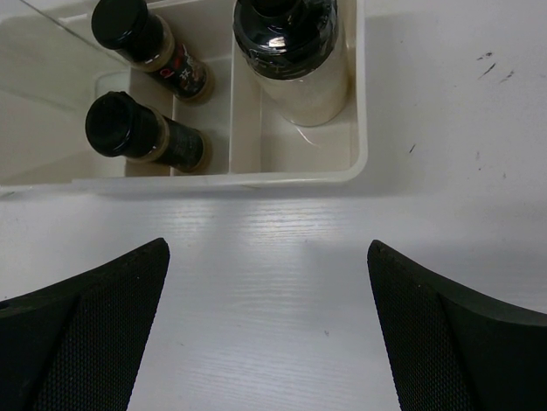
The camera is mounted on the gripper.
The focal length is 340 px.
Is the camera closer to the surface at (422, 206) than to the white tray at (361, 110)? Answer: no
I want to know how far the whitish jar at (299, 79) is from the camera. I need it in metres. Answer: The camera is 0.201 metres from the whitish jar at (299, 79).
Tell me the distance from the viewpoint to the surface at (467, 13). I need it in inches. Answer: Roughly 10.3 inches.
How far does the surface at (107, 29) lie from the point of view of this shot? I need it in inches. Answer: Depth: 8.6 inches.
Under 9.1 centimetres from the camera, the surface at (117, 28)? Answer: no
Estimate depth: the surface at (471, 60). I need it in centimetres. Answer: Close to 25.8 centimetres.
